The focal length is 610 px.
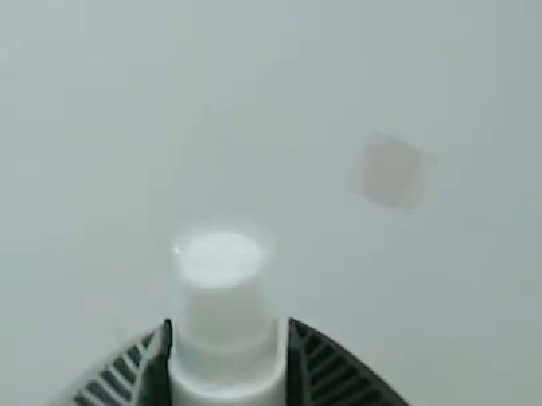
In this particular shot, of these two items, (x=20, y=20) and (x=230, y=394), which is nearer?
(x=230, y=394)

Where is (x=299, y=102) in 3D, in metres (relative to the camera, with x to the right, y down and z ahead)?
(0.025, -0.089, 0.546)

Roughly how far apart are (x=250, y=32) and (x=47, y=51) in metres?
0.170

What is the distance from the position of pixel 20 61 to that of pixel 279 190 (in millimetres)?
240

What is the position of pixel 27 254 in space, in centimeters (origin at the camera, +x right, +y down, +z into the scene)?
(-20.5, 4.4, 50.4)

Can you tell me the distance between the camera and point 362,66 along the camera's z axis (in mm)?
553

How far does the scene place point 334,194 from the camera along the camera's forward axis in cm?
55.3

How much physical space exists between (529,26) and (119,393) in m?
0.571

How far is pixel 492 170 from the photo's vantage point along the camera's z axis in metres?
0.582

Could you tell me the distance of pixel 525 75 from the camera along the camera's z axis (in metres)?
0.577

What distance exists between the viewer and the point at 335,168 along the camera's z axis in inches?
21.77

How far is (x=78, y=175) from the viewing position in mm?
506

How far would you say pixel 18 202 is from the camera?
49.8 centimetres

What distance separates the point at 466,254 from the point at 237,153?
0.795 ft

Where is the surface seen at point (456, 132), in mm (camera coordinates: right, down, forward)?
(172, -65, 574)

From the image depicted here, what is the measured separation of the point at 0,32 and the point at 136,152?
0.143 meters

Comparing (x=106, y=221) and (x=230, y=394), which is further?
(x=106, y=221)

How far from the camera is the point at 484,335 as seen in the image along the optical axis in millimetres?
602

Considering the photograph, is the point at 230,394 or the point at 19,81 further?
the point at 19,81

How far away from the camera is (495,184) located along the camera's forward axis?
58.4cm

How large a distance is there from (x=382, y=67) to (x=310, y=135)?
3.51 inches
